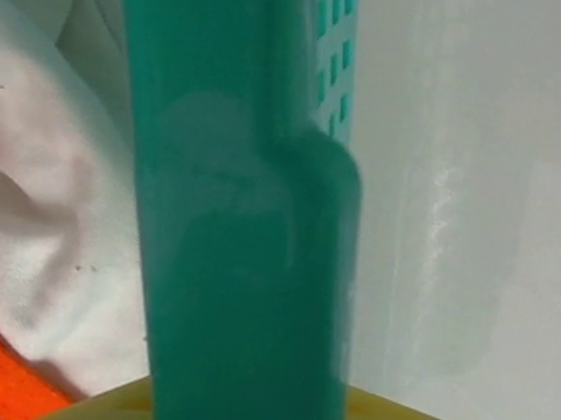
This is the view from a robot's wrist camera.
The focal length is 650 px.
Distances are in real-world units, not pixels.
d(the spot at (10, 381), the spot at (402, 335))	10.5 cm
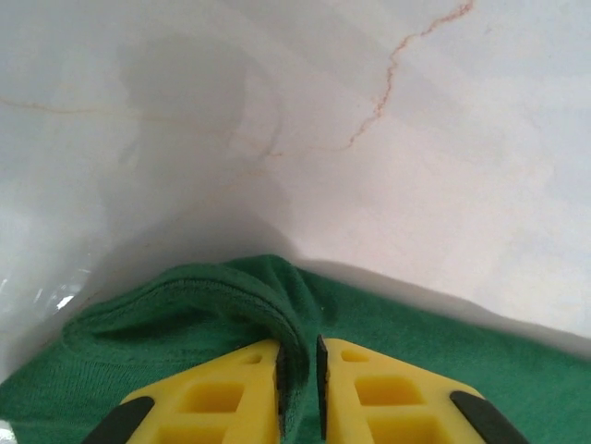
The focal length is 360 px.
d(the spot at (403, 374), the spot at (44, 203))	9.7 cm
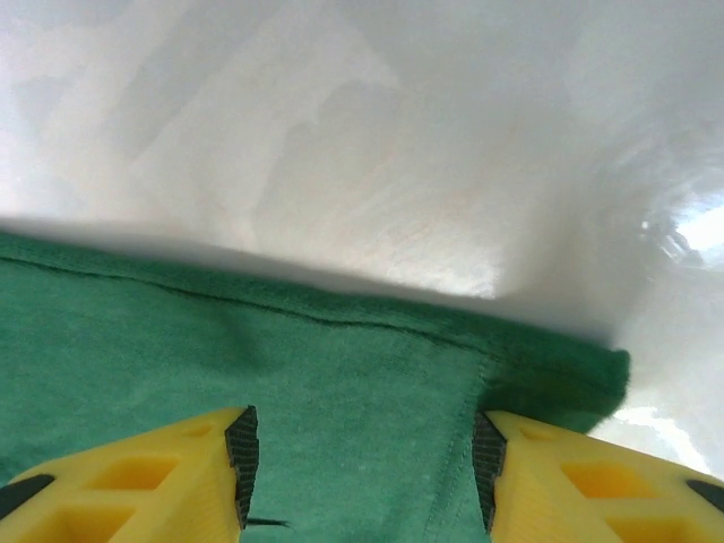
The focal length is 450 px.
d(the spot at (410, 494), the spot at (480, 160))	8.3 cm
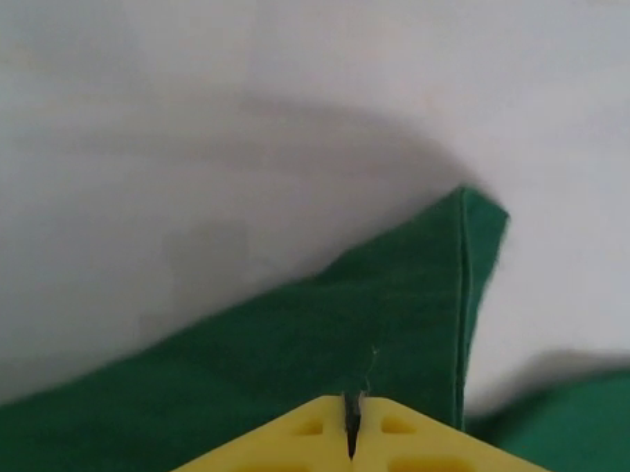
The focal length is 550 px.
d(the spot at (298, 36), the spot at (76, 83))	8.3 cm
